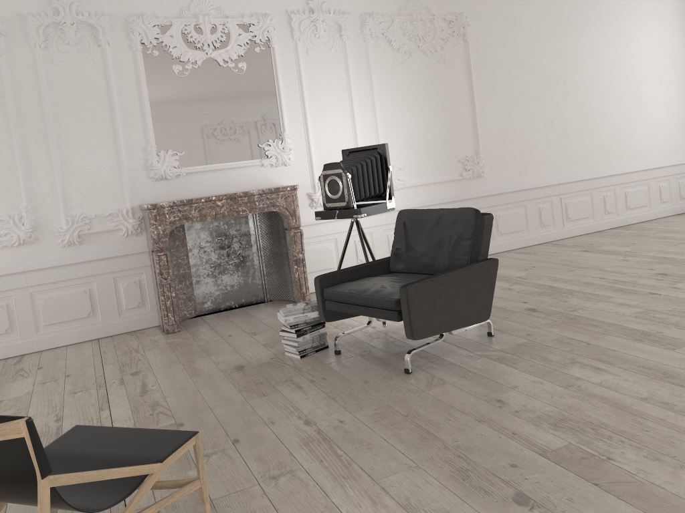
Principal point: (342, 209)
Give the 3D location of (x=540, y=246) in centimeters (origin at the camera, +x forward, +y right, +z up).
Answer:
(784, 263, -49)

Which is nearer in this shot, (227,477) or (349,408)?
(227,477)

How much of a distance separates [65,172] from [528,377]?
14.8ft

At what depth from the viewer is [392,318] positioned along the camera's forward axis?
3.77m

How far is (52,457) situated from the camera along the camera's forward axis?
7.51 feet

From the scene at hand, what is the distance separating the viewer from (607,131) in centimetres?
850

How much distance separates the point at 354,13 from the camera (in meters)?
6.83

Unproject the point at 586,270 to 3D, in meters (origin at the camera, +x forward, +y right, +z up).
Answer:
(6.10, 2.52, -0.63)

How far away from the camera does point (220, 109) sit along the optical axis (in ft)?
20.4

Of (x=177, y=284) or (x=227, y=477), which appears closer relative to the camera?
(x=227, y=477)

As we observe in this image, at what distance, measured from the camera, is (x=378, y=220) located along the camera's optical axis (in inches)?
275

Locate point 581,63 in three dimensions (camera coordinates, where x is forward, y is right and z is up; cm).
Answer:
(829, 335, 205)

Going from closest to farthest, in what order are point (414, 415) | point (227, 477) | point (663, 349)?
1. point (227, 477)
2. point (414, 415)
3. point (663, 349)

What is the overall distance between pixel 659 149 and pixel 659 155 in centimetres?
9

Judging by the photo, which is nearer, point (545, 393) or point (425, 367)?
point (545, 393)

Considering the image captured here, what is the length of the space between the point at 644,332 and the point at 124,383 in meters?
3.67

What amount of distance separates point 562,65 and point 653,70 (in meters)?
1.79

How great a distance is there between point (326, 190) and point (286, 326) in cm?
122

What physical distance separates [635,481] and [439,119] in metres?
5.46

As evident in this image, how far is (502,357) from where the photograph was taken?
388 cm

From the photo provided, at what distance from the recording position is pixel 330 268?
675 centimetres

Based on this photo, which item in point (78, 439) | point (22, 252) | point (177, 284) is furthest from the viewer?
point (177, 284)

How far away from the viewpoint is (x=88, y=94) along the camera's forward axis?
5.69 m
